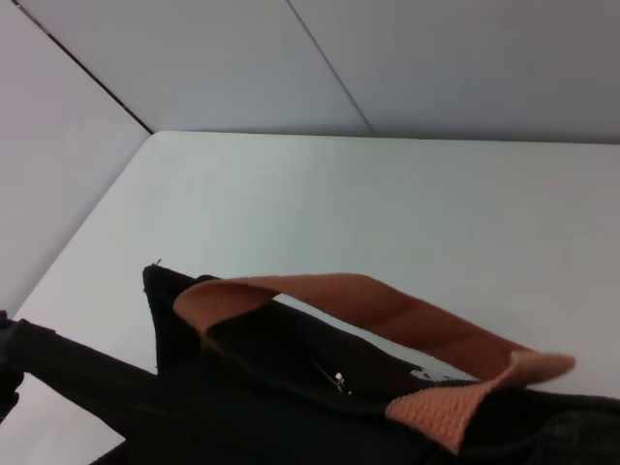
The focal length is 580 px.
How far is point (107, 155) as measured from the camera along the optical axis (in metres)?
0.843

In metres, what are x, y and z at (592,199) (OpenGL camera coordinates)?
(0.198, 0.025, -0.425)

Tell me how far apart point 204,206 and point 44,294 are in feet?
0.831

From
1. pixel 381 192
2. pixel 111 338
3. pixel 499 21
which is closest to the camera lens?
pixel 499 21

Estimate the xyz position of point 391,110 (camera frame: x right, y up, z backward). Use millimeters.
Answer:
(71, 116, -554)

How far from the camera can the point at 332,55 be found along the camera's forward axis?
20.54 inches

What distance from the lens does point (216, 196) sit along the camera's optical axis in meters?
0.678

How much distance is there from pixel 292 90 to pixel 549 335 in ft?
1.165

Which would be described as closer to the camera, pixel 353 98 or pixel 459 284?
pixel 459 284

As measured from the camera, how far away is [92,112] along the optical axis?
32.35 inches

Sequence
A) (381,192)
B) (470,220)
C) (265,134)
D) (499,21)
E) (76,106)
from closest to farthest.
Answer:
(499,21)
(470,220)
(381,192)
(265,134)
(76,106)

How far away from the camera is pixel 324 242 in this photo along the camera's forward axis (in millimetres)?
540

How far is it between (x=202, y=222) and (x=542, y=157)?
0.365 m

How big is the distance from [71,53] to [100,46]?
81 millimetres

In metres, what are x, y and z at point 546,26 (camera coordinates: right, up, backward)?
(0.153, 0.137, -0.392)

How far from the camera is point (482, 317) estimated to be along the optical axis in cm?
41.2

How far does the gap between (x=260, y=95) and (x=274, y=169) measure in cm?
8.1

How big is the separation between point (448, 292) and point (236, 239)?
0.252 meters

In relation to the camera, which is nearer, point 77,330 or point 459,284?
point 459,284

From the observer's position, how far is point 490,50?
43.3 centimetres

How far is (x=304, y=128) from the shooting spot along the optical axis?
0.659 meters

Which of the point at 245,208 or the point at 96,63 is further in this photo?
the point at 96,63

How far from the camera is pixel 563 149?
1.522 ft
